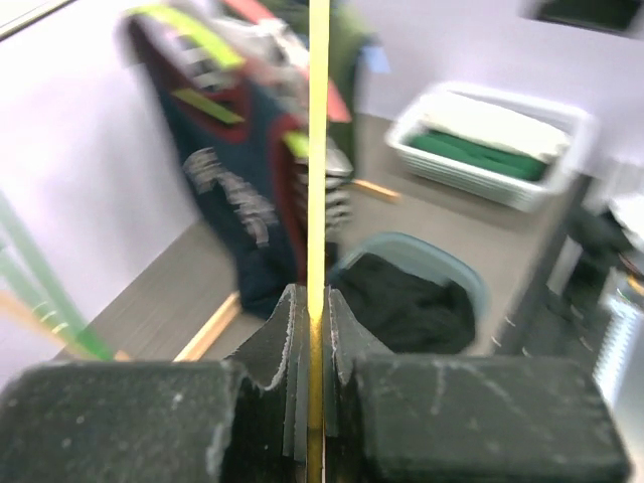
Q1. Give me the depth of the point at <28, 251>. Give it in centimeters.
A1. roughly 68.4cm

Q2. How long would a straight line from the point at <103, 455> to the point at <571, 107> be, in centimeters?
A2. roughly 99.1cm

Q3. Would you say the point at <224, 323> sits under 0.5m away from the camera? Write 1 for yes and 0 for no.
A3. 0

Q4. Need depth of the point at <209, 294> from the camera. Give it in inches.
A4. roughly 32.0in

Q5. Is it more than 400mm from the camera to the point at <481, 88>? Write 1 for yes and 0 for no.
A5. 1

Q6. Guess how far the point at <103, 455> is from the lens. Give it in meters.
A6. roughly 0.029m

